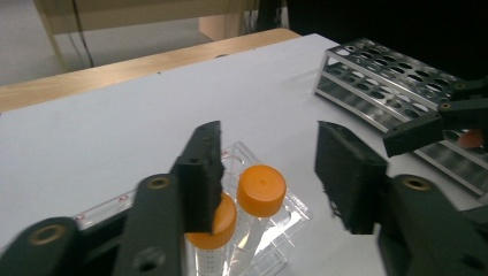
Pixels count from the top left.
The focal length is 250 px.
[INFO] the orange cap at (261, 188) width, estimated: 1.9 cm
[INFO] the orange cap at (261, 188)/the metal rack closer to camera: the orange cap
